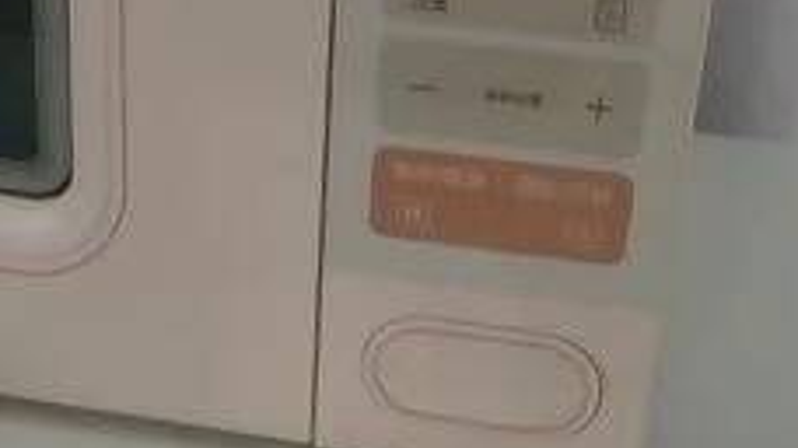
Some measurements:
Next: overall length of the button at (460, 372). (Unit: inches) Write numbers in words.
Two inches.
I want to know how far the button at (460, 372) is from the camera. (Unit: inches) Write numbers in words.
Thirteen inches.
